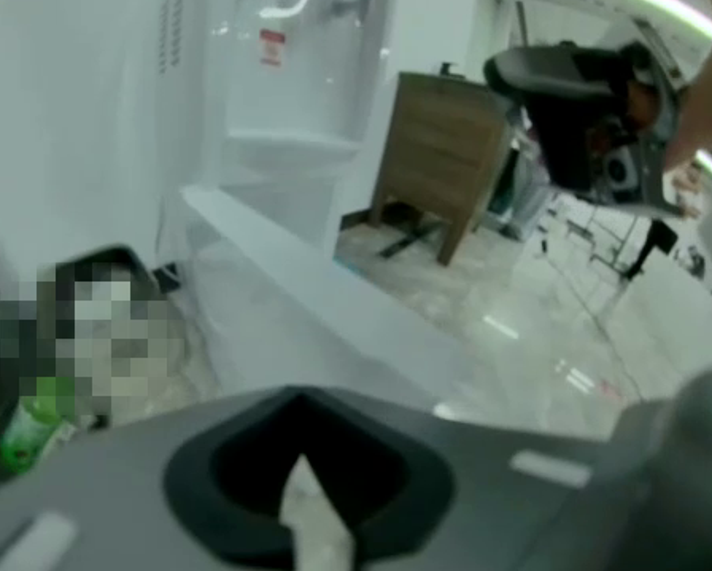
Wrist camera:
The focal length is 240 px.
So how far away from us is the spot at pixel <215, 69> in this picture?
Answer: 15.3 centimeters
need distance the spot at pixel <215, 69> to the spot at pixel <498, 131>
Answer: 91.1 centimeters
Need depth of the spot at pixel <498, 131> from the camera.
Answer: 71.8 centimeters
